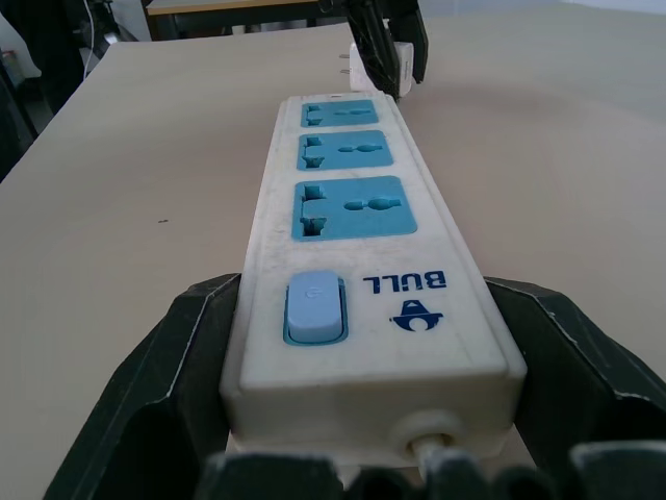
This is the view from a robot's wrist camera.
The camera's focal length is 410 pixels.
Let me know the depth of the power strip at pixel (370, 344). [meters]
Around 0.075m.

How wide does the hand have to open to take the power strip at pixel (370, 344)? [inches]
2.3in or so.

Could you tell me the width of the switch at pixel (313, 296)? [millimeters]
Probably around 11mm.

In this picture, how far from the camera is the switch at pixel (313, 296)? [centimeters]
8.2cm or so.

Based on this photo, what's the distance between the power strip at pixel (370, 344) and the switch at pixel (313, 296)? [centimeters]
Looks like 1.5cm.

